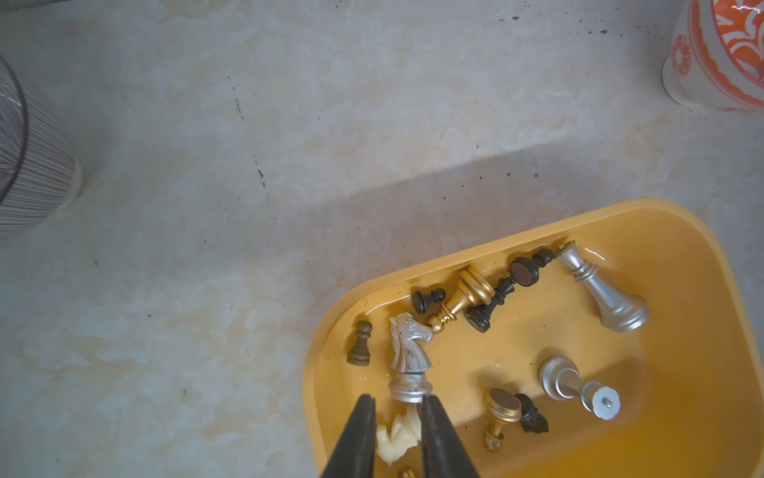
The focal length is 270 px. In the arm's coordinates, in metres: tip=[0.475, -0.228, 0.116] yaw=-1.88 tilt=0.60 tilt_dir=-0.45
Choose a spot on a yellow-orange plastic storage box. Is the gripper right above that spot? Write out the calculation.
Yellow-orange plastic storage box: pixel (694, 373)
Where the gripper would land: (376, 342)
Offset right in the picture ≈ 0.206 m
Offset up in the picture ≈ -0.016 m
Picture right, in the arm's axes = (cos(yaw), sin(yaw)) = (cos(-1.88), sin(-1.88)) = (-0.304, -0.953)
Picture up, in the arm's axes = (-sin(yaw), cos(yaw)) = (0.953, -0.304)
Move = offset right × picture right + offset up × picture up = 0.206 × (-0.304, -0.953) + (-0.016) × (0.953, -0.304) = (-0.078, -0.191) m
Goal = tip + move = (0.475, -0.228) + (-0.078, -0.191) = (0.397, -0.419) m
Length of the move = √((-0.078)² + (-0.191)²) = 0.206 m
Lined up (within 0.02 m)? 0.206 ≥ 0.02, so no
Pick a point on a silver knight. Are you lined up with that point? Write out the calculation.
Silver knight: pixel (410, 347)
Where the gripper would land: (376, 342)
Offset right in the picture ≈ 0.022 m
Offset up in the picture ≈ 0.000 m
Picture right, in the arm's axes = (cos(yaw), sin(yaw)) = (cos(-1.88), sin(-1.88)) = (-0.304, -0.953)
Picture up, in the arm's axes = (-sin(yaw), cos(yaw)) = (0.953, -0.304)
Move = offset right × picture right + offset up × picture up = 0.022 × (-0.304, -0.953) + 0.000 × (0.953, -0.304) = (-0.007, -0.021) m
Goal = tip + move = (0.475, -0.228) + (-0.007, -0.021) = (0.468, -0.249) m
Length of the move = √((-0.007)² + (-0.021)²) = 0.022 m
Lined up (within 0.02 m)? 0.022 ≥ 0.02, so no
